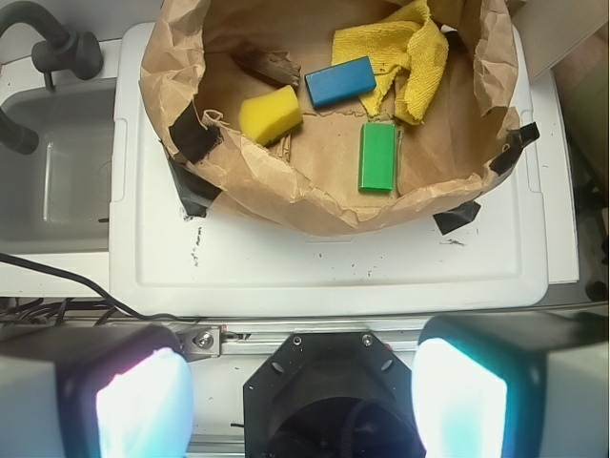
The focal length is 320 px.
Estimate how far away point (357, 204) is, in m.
0.29
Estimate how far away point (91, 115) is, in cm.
31.5
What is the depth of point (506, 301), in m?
0.28
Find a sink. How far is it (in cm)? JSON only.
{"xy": [52, 173], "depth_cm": 31.2}
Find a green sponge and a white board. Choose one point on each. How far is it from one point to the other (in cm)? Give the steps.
Green sponge: at (379, 158), depth ≈ 28.3 cm
White board: at (335, 266), depth ≈ 28.7 cm
Gap in the image plane ≈ 10.6 cm
Depth gap = 28.7 - 28.3 = 0.4 cm
Straight-line distance = √(gap in the image plane² + depth gap²) = √(10.6² + 0.4²) = 10.6 cm
